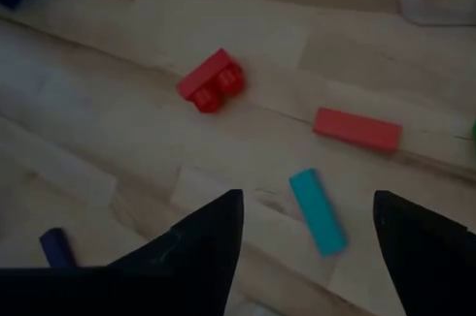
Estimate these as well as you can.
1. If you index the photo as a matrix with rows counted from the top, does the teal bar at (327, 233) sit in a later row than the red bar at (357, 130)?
yes
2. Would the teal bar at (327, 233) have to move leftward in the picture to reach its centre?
yes
